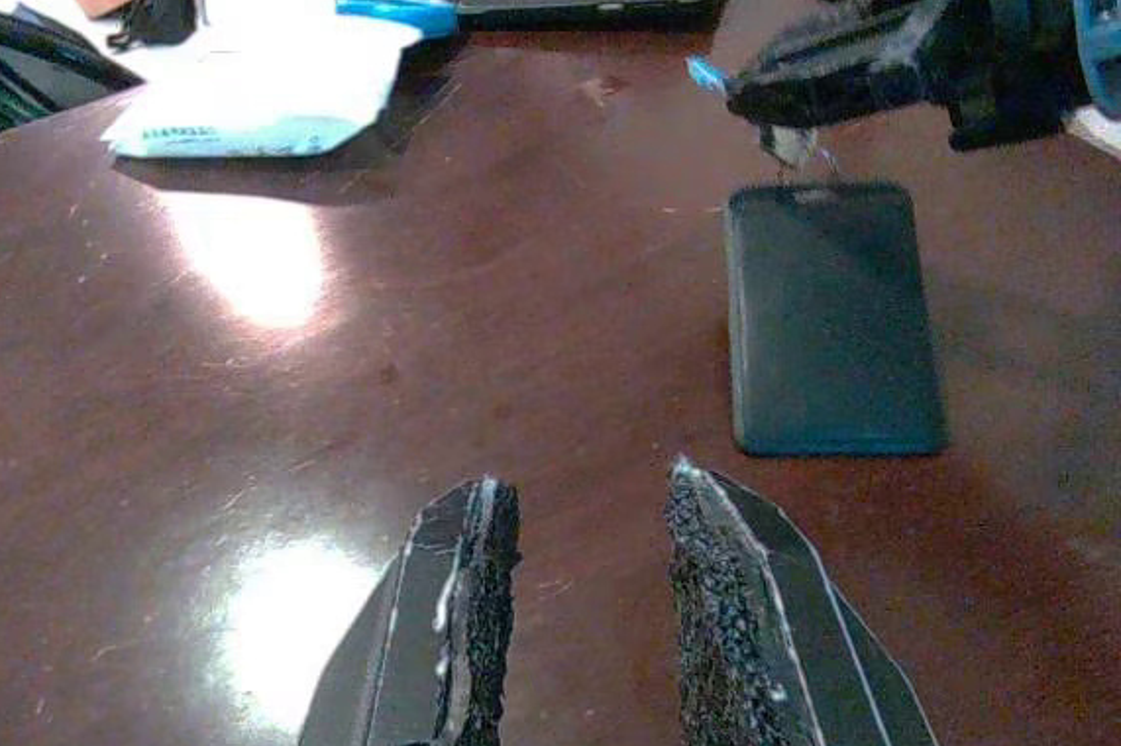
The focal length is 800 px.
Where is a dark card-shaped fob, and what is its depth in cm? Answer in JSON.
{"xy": [833, 317], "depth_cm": 26.6}
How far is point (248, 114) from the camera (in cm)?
40.4
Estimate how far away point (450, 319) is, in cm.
32.3
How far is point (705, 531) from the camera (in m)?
0.097
